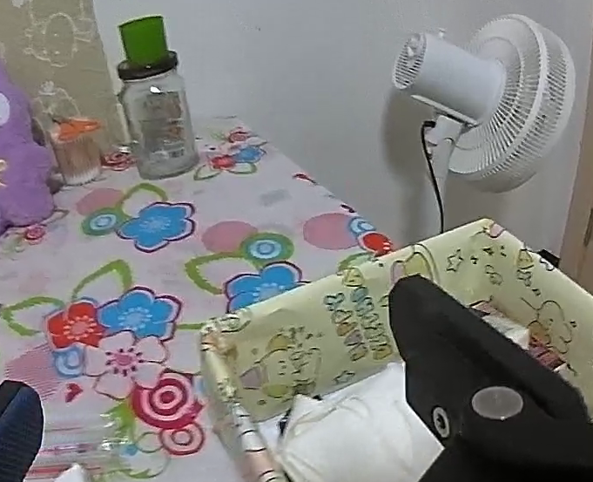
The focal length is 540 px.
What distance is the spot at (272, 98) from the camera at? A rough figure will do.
0.80m

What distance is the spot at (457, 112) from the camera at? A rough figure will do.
0.77m

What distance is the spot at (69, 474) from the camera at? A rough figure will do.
0.28m

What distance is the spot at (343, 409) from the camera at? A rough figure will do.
0.24m

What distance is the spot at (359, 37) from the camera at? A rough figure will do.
0.82m

